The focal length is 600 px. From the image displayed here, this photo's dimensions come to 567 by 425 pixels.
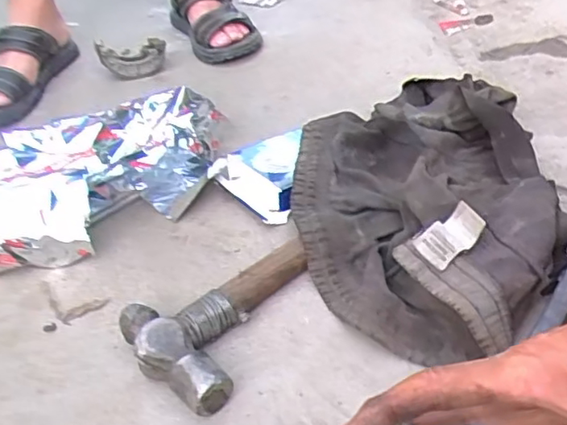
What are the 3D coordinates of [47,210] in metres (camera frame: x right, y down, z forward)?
(-0.237, -0.002, 0.600)

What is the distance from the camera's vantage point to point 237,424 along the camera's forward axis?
1.514ft

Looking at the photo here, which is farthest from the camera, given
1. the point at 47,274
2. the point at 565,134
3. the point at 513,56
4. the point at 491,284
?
the point at 513,56

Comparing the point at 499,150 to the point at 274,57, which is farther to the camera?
the point at 274,57

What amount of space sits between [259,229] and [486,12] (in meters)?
0.66

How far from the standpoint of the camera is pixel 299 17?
3.467ft

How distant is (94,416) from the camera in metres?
0.47

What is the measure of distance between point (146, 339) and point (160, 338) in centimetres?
1.1

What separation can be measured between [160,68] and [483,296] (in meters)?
0.65

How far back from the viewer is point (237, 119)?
804 mm

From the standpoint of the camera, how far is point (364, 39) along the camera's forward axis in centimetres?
98.8

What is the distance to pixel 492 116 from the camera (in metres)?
0.66

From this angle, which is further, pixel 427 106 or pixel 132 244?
pixel 427 106

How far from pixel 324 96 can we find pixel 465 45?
0.27 meters

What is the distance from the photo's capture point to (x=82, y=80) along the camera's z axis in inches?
37.92

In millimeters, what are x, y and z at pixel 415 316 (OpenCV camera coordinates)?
(114, 90, 515)

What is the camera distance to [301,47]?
0.98m

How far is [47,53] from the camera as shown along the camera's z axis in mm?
926

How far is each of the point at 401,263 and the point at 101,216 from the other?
0.34 meters

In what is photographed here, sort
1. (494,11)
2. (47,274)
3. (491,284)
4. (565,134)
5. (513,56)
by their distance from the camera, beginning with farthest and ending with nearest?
(494,11)
(513,56)
(565,134)
(47,274)
(491,284)

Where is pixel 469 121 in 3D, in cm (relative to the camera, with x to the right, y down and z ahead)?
(21.2, -10.4, 67.9)

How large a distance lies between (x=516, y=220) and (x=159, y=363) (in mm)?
321

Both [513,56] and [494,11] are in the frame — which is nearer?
[513,56]
